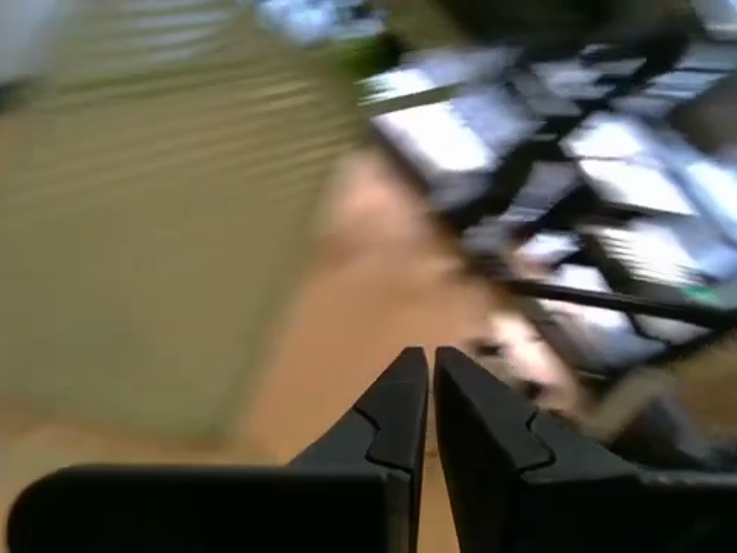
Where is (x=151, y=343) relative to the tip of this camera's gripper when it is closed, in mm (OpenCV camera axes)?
(-187, 34, 293)

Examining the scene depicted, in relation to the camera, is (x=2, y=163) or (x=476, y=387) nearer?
(x=476, y=387)

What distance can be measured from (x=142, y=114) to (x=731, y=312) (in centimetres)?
80.1

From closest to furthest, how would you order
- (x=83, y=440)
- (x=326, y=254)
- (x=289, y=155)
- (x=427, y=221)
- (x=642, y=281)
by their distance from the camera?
(x=83, y=440) → (x=326, y=254) → (x=289, y=155) → (x=427, y=221) → (x=642, y=281)

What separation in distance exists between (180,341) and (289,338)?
4.22 inches

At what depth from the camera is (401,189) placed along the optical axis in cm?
77.9

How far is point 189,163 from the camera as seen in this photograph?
0.53 m

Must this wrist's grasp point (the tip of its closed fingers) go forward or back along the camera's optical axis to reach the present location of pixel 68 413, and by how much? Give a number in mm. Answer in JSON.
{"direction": "forward", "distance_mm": 232}

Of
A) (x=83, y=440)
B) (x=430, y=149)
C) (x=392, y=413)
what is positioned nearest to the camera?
(x=392, y=413)

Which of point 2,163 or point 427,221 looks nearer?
point 2,163

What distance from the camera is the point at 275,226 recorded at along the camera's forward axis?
22.12 inches

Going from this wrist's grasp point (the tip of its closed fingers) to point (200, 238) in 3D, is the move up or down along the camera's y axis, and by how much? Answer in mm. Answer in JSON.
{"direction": "up", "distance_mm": 57}

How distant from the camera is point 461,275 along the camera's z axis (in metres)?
0.76

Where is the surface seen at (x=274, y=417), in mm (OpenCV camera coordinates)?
(-82, 123, 435)

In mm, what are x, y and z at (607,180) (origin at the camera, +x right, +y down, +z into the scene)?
(529, -213, 1087)

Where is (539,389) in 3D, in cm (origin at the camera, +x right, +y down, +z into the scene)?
(22.5, 14.8, 64.4)

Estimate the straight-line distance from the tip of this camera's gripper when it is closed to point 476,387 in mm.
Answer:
28

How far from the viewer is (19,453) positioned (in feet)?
1.03

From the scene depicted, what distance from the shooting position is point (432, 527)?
0.48 meters

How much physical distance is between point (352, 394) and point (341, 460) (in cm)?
45.5

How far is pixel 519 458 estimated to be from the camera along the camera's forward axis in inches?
2.35

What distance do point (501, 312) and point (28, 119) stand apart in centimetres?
63.5

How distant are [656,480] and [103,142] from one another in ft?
1.77

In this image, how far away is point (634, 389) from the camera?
0.77m

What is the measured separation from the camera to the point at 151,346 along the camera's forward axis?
1.315 feet

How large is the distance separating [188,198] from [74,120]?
0.395 ft

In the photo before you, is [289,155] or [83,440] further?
[289,155]
